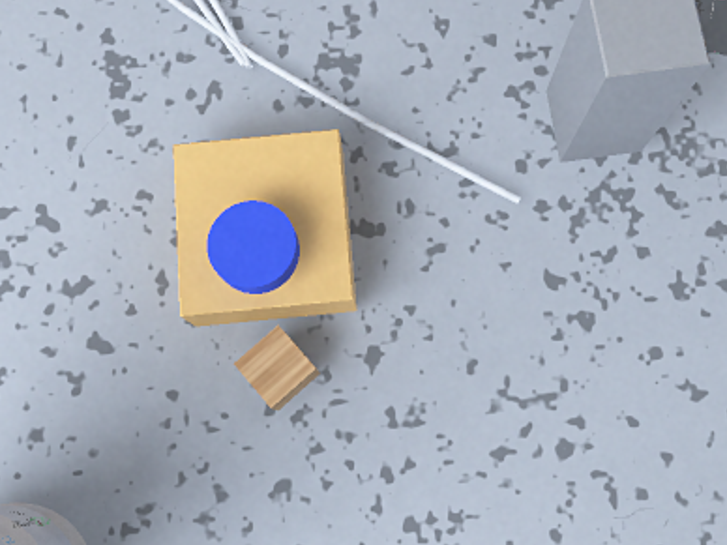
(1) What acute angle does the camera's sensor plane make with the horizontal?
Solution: approx. 11 degrees
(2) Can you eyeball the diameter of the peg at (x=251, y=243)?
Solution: approx. 3 cm
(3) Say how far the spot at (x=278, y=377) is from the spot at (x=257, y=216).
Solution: approx. 6 cm
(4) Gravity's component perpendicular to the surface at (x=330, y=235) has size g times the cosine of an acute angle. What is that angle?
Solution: approx. 0 degrees
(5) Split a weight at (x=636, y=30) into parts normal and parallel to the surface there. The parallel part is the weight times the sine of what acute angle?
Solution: approx. 0 degrees
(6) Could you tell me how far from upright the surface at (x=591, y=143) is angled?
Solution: approx. 0 degrees
